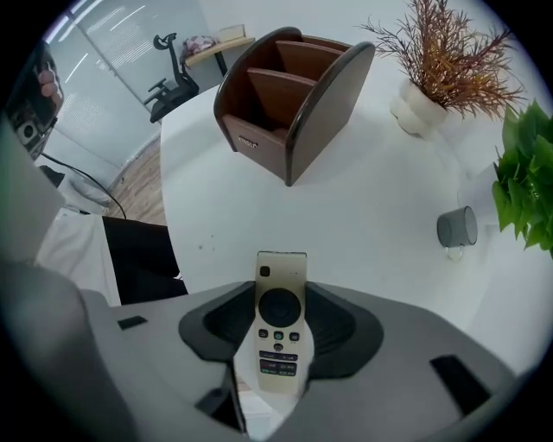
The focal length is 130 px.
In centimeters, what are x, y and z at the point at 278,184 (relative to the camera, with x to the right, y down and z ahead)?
(0.0, -4.3, 15.2)

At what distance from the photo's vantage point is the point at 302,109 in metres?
0.07

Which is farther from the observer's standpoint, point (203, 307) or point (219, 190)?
point (219, 190)

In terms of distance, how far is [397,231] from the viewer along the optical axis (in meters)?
0.13

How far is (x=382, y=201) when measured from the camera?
0.455ft

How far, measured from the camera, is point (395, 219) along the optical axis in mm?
132

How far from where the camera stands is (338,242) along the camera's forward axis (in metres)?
0.13

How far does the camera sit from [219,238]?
143 mm

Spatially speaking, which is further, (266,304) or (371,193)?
(371,193)

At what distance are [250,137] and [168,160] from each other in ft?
0.59

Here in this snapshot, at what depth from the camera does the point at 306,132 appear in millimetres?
90

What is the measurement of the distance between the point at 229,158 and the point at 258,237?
119mm

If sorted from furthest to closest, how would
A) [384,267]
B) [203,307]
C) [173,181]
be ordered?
[173,181] > [384,267] > [203,307]

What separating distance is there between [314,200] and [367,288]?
0.12 metres

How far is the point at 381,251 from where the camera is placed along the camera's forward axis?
12.6 cm

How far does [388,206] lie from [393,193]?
0.076 feet

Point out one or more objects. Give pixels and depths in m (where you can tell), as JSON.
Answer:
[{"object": "white table", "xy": [363, 215], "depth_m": 0.137}, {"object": "dark brown wooden organizer", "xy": [290, 95]}, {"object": "grey mug", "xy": [456, 229]}, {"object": "cream remote control", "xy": [280, 345]}]

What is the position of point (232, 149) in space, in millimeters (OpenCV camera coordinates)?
(-64, -98, 164)
